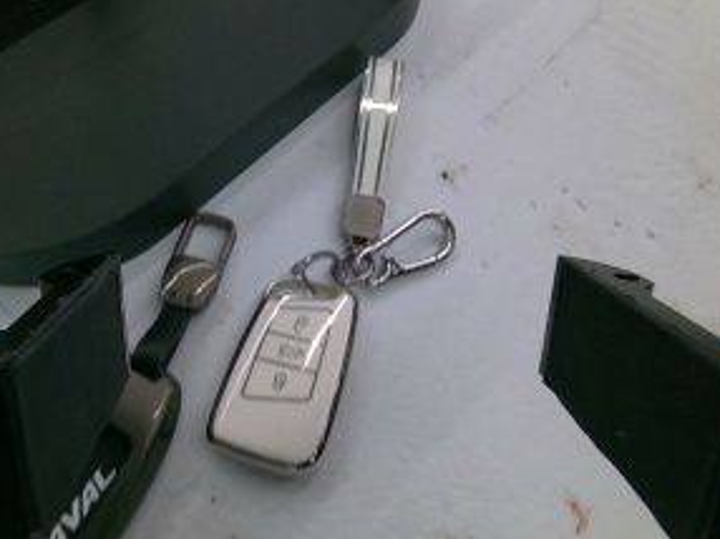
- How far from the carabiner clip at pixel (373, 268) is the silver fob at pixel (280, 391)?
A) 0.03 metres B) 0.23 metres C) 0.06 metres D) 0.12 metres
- C
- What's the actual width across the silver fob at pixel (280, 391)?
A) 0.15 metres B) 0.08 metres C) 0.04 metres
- C
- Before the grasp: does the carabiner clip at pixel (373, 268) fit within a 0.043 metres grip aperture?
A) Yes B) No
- A
